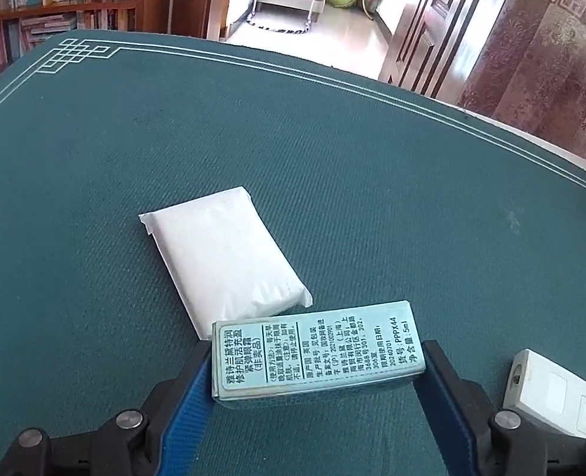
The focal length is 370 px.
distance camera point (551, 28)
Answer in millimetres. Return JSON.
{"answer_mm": 340}
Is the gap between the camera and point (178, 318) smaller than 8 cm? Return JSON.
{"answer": false}
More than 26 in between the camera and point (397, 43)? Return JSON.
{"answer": true}
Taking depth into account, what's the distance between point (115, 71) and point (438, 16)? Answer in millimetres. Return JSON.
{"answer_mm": 810}
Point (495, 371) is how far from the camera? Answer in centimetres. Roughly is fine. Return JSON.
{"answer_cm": 17}
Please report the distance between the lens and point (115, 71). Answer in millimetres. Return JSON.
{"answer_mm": 269}
